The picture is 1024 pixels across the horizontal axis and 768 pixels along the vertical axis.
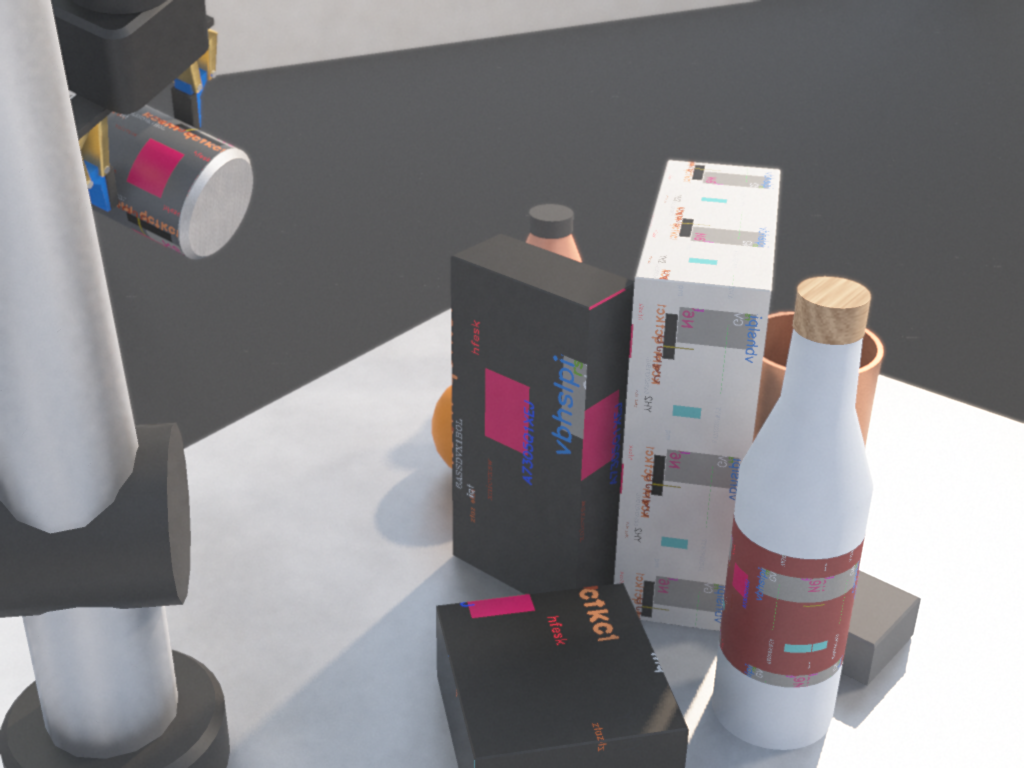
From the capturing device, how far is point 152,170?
80.0cm

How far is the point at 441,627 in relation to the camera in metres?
0.652

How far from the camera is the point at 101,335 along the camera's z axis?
0.485 meters

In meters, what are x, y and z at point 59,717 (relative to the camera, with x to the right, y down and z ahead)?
(-0.197, 0.145, 0.583)

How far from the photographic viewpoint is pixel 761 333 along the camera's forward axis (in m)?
0.632

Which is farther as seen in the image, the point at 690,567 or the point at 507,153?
the point at 507,153

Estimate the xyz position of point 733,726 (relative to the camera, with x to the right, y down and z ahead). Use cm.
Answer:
(10.8, 16.7, 65.5)

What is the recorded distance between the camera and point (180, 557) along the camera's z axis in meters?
0.561

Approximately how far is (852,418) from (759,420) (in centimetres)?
26.0

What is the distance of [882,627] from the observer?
2.253 feet

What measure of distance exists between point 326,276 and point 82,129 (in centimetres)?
183.4

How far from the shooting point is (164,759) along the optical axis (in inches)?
23.24

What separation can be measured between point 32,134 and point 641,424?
34.5 centimetres

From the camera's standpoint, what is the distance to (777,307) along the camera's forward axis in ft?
8.153

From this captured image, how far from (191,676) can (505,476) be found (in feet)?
0.631

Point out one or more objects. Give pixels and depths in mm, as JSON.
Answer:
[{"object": "box", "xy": [693, 385], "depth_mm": 653}, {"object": "can", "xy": [176, 182], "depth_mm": 797}]

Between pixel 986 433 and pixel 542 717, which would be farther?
pixel 986 433
